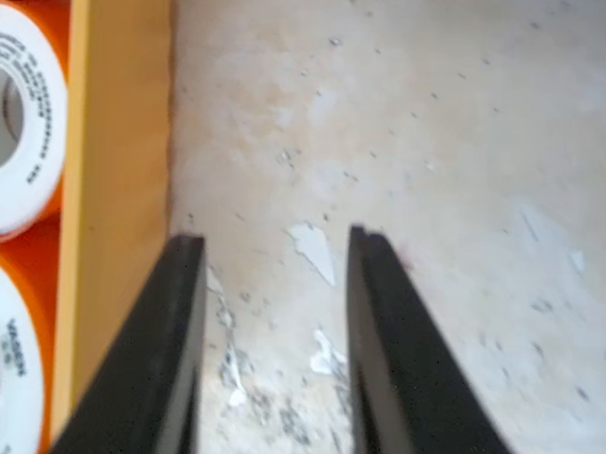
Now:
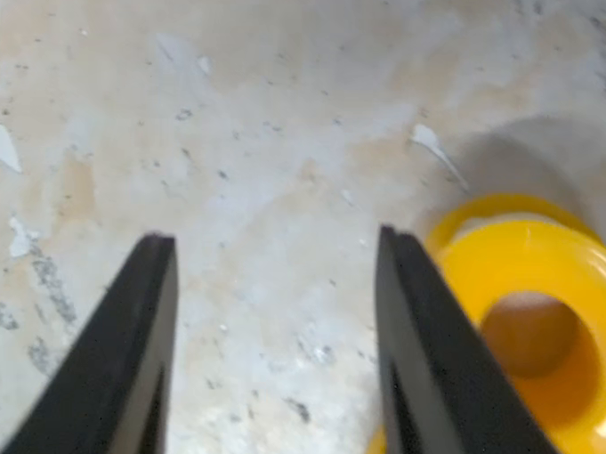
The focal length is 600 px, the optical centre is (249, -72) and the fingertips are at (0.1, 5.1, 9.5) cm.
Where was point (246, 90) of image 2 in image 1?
out of view
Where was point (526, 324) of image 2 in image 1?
out of view
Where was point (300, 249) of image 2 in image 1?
out of view
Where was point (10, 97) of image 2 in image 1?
[332, 203]
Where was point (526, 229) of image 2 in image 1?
out of view
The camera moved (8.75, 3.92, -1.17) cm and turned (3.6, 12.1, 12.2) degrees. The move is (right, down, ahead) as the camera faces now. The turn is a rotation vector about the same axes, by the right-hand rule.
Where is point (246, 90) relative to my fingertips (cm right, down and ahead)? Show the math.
Match in image 1: out of view, so can't triangulate
Estimated depth ~ 18.8 cm
Right of the camera ~ -0.1 cm
Down from the camera ~ 4.7 cm
From the fingertips = (right, down, depth) - fingertips = (-0.1, 4.7, 18.8) - (0.1, 5.1, 9.5) = (-0.2, -0.4, 9.3) cm
If I closed now, would that point be between the fingertips? no
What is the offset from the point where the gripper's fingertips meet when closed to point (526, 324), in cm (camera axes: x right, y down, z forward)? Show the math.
Match in image 1: out of view, so can't triangulate
Estimated depth ~ 15.9 cm
Right of the camera ~ 7.3 cm
Down from the camera ~ 9.8 cm
From the fingertips = (right, down, depth) - fingertips = (7.3, 9.8, 15.9) - (0.1, 5.1, 9.5) = (7.2, 4.7, 6.4) cm
If I closed now, would that point be between the fingertips? no
